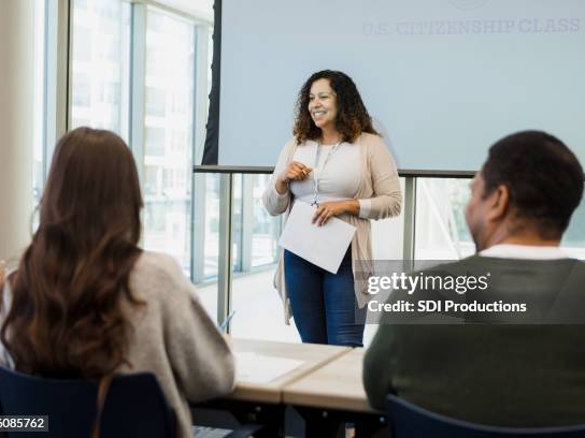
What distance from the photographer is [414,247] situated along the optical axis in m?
4.34

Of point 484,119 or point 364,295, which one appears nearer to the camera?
point 364,295

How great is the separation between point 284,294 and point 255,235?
1.84 metres

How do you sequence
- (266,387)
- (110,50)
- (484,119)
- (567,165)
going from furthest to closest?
(110,50) > (484,119) > (266,387) > (567,165)

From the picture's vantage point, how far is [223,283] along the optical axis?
15.8 feet

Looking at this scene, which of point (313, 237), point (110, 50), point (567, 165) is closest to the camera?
point (567, 165)

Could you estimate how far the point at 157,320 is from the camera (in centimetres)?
152

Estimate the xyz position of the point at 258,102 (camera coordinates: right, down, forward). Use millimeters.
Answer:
(-186, -640, 4251)

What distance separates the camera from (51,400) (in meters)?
1.46

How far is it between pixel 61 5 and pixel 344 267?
9.84 feet

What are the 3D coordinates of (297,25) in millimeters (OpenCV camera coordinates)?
(26, -1041, 4156)

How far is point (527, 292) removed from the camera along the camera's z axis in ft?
4.74

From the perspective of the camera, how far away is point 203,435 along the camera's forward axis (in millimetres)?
3566

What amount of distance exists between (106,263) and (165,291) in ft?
0.41

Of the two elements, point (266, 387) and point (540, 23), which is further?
point (540, 23)

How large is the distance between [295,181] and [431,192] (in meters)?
1.19

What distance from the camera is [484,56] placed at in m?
3.78

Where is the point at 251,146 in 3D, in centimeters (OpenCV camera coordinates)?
(-23, -40, 427)

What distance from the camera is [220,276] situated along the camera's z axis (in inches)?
190

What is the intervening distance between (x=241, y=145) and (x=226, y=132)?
0.12 m

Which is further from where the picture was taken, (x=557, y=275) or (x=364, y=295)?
(x=364, y=295)

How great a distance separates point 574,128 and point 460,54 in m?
0.65

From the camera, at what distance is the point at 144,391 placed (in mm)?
1423
